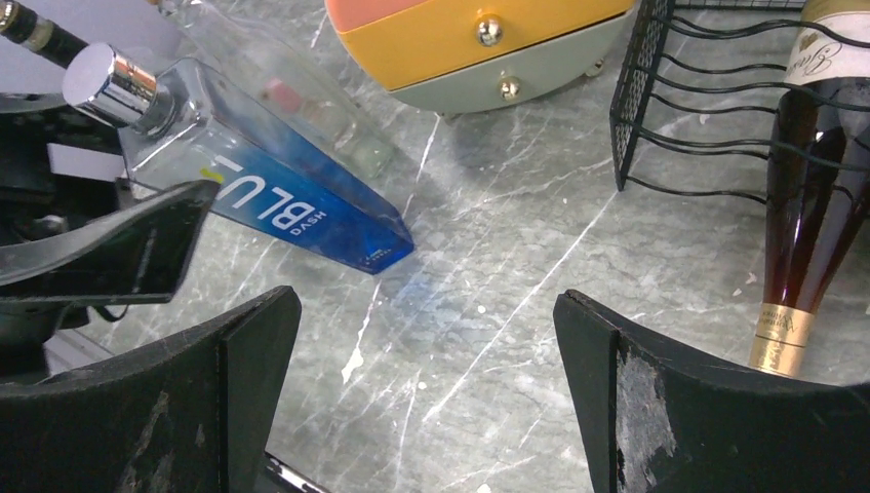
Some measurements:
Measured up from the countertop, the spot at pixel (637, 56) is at 13.3 cm.
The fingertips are 28.1 cm off the countertop.
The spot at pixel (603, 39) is 7.6 cm above the countertop.
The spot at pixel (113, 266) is 26.1 cm above the countertop.
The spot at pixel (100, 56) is 30.8 cm above the countertop.
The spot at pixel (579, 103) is 0.0 cm above the countertop.
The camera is 41.8 cm above the countertop.
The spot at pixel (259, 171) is 22.0 cm above the countertop.
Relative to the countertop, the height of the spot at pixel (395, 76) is 11.3 cm.
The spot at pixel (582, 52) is 6.8 cm above the countertop.
